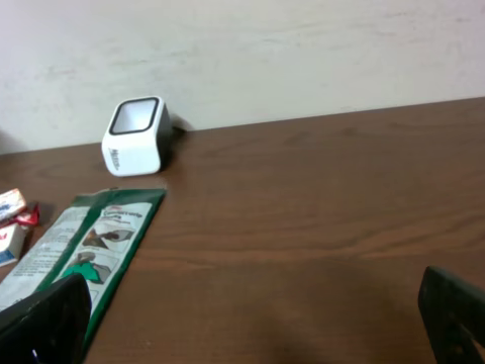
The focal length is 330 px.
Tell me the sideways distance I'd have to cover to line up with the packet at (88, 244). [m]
Maybe 0.178 metres left.
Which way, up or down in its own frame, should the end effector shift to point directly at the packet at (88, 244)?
You'd move down.
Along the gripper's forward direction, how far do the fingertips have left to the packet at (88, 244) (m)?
Estimated 0.225 metres.
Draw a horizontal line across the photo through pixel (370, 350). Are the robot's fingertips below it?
No.
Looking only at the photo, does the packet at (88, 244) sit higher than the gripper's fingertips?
Yes.
